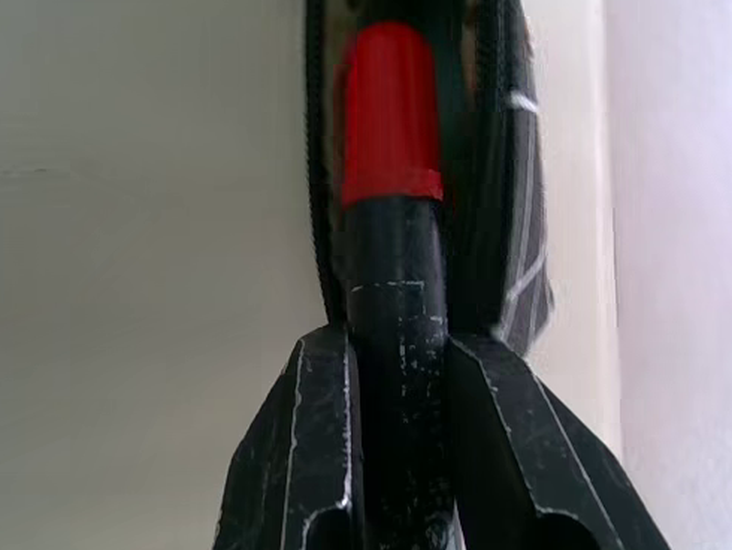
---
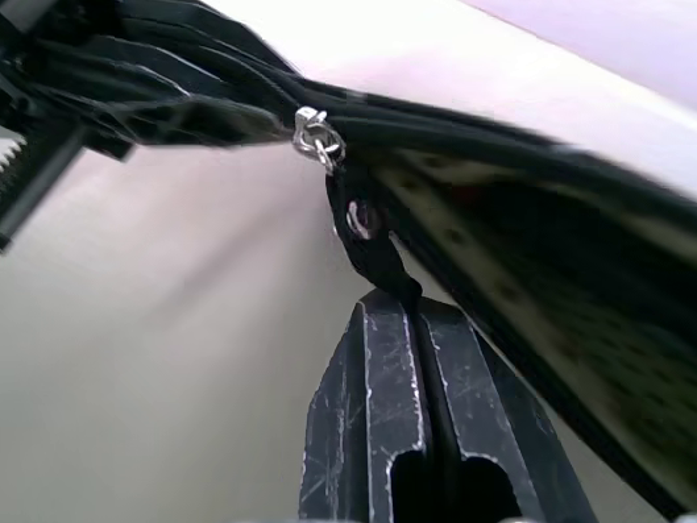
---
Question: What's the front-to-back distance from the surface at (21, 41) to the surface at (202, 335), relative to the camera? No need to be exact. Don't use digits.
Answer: Sixty-nine millimetres.

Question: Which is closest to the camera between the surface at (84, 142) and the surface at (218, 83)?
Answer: The surface at (218, 83).

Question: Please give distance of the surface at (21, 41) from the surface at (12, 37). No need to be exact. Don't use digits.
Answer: Two millimetres.

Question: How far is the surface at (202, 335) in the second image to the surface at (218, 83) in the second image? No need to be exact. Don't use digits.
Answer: One hundred three millimetres.

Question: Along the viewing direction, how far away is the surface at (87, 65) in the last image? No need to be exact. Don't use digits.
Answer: One hundred eighteen millimetres.

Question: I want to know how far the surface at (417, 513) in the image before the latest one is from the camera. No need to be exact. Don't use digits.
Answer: Eighty-three millimetres.

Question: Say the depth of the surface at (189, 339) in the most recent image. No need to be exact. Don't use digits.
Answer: One hundred eighty-seven millimetres.

